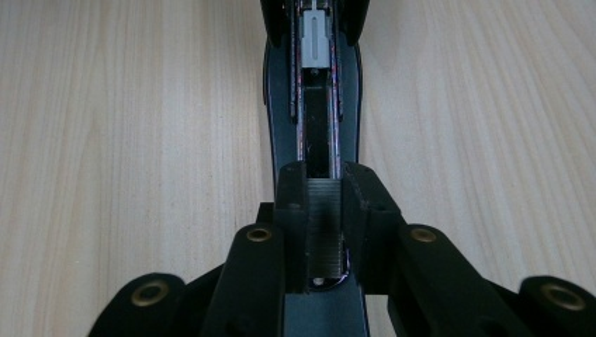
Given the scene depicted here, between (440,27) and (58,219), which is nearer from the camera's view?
(58,219)

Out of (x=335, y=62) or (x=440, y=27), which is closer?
(x=335, y=62)

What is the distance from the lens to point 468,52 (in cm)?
17.9

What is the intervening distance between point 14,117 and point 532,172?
290 mm

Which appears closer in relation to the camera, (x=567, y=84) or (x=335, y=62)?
(x=335, y=62)

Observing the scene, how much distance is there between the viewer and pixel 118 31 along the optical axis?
187 mm

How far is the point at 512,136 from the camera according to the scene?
0.166 m

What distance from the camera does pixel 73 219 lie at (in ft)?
0.526

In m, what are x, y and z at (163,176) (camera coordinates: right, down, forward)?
(-0.072, 0.004, 0.165)

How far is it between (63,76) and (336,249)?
7.44 inches

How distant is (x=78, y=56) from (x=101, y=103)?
0.036 meters

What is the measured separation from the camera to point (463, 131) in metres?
0.167

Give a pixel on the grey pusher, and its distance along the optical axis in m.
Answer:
[314, 35], 0.134 m

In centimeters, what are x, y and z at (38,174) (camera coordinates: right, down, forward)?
(-14.2, 0.4, 16.6)

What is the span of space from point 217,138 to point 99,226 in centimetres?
7.7

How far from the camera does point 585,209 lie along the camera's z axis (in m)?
0.156

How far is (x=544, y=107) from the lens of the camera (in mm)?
170

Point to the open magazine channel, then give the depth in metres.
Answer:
(314, 120), 0.121 metres

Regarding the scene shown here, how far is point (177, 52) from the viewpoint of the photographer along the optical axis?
0.182m
